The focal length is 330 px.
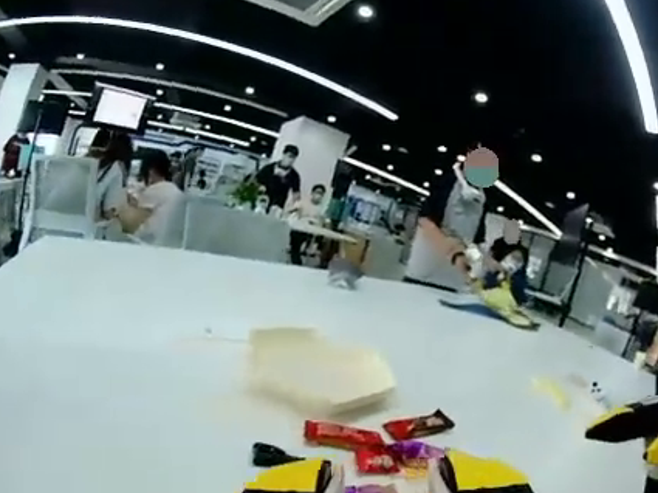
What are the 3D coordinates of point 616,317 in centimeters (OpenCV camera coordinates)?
(469.7, 94.2, 376.8)

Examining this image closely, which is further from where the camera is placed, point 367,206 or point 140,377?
point 367,206

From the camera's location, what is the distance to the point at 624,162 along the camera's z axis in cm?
267.2

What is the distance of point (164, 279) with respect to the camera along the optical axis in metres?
0.668

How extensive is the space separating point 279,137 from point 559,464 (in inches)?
250.77

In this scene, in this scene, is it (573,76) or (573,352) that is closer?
(573,352)

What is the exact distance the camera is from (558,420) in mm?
415

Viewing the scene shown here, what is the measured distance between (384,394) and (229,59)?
492.7 centimetres

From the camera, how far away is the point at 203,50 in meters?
3.774

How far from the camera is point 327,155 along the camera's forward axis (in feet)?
18.961

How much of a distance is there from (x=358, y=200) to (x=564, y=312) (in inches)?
173.13

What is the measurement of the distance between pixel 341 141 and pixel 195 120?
2889 mm

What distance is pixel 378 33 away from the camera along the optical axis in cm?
279.2

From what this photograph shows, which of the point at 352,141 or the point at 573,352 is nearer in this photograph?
the point at 573,352

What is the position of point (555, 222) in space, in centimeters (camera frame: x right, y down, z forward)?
(383.4, -57.9, 470.5)

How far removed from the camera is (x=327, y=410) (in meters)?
0.335

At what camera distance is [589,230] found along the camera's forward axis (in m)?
1.680
